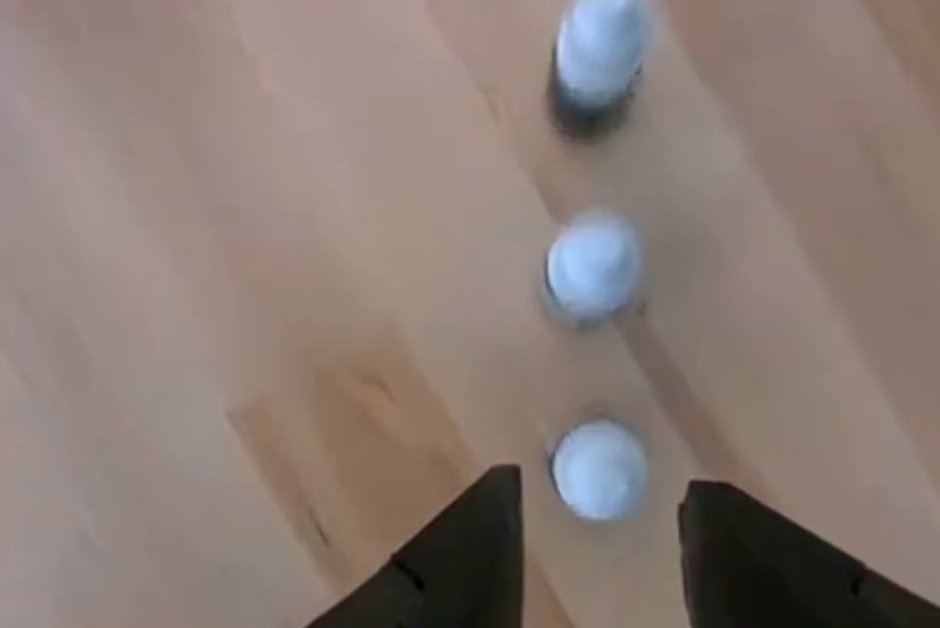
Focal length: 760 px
Is the small bottle located at column 607, row 26 within 3 centimeters of the gripper's line of approach?
=> no
What is the distance that the fingertips are from the tiny white-capped bottle located at column 600, row 468, in centimetres? Tell me briefly.
=> Roughly 2.4 centimeters.
Please estimate how far the small bottle located at column 607, row 26 lies ahead of the gripper tips along its pointing axis. In centimetres, please. Tell me briefly.
=> Roughly 5.3 centimeters.
